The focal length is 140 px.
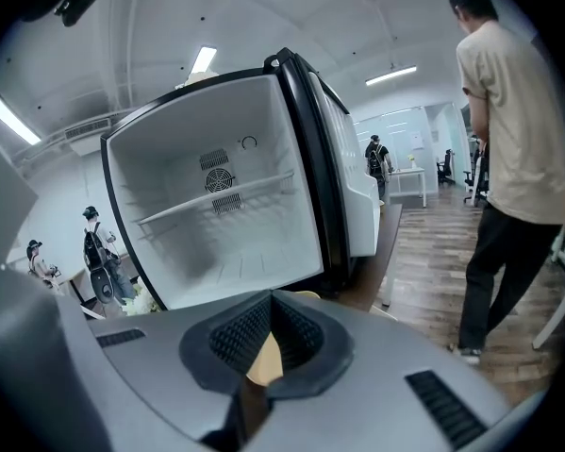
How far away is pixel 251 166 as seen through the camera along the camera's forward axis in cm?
41.6

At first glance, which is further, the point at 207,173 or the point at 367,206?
the point at 207,173

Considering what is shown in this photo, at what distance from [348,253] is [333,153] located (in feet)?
0.598

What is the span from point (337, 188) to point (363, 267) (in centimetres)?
24.9

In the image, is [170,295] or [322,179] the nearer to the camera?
[322,179]

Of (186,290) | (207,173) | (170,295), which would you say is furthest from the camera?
(207,173)

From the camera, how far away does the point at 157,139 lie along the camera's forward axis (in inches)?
9.11

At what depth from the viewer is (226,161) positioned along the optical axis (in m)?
0.399

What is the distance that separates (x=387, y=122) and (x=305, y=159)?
4655mm

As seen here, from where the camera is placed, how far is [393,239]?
420mm

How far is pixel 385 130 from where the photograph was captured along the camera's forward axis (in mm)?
2949

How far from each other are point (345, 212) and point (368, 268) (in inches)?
8.04

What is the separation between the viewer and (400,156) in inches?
114.27

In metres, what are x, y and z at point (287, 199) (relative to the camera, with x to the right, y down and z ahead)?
(0.013, -0.072, 0.383)

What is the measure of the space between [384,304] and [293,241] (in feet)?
3.299

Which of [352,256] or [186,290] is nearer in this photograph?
[352,256]

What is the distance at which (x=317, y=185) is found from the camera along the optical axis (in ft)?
0.776

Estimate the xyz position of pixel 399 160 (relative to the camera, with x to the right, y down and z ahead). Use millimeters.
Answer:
(3096, -1671, 2959)

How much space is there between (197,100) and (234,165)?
0.224 m

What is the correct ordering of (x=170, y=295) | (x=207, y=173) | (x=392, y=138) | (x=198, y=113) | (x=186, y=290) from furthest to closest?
(x=392, y=138)
(x=207, y=173)
(x=186, y=290)
(x=170, y=295)
(x=198, y=113)

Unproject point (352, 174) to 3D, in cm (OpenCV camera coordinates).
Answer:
(20.3, -14.8, 37.6)

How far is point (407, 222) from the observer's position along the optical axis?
1.939 m

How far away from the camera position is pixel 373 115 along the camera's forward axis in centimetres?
298.5
